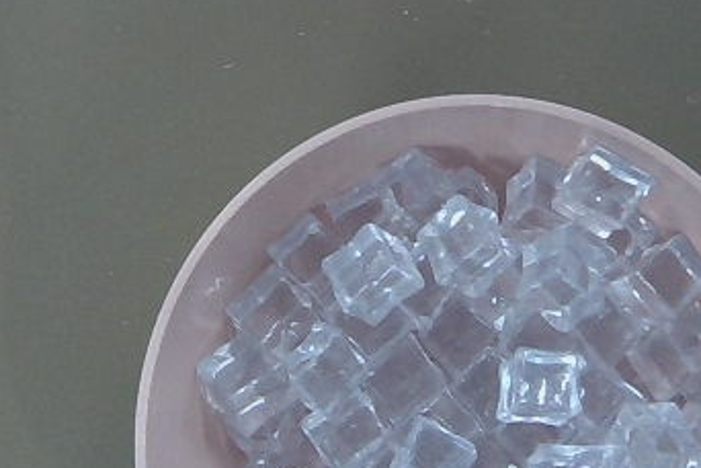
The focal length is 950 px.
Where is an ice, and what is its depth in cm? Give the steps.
Position in the image: (372, 274)
Opposite edges: (338, 300), (407, 245)
Span in the image = √((407 - 338)² + (300 - 245)²) = 88 px
True span ≈ 2.8 cm
Depth = focal length × true span / span in the image = 950 × 2.8 / 88 = 30.2 cm
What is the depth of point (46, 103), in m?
0.387
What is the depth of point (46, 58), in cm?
38.9
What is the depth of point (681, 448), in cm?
29.9
